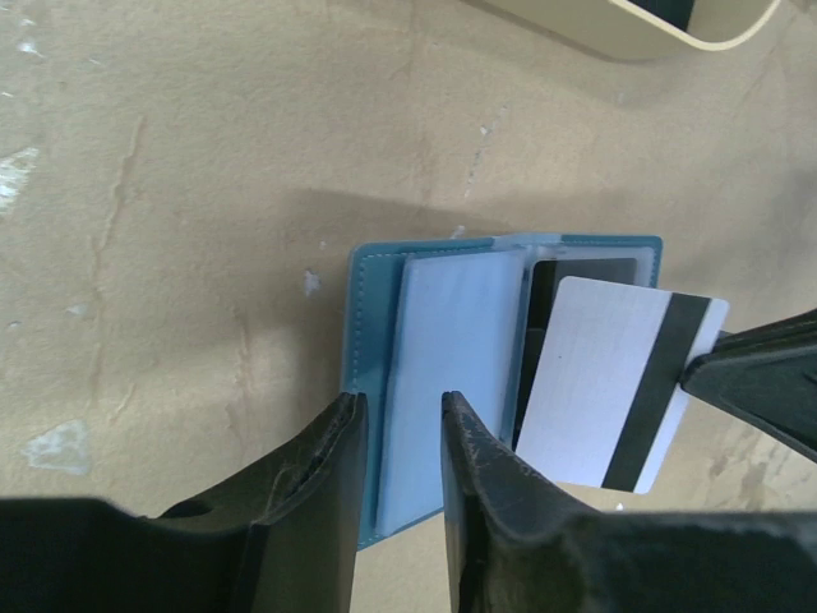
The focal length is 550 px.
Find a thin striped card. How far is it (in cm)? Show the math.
Pixel: (628, 335)
Edges: (539, 364), (686, 402)
Span in pixels = sqrt((686 - 539)^2 + (402 - 364)^2) = 152 px
Physical span ≈ 5.2 cm
Distance = focal length * physical span / span in pixels = 550 * 5.2 / 152 = 18.8 cm
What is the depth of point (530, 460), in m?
0.211
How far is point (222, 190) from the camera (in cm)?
15.6
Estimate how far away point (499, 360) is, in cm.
19.5
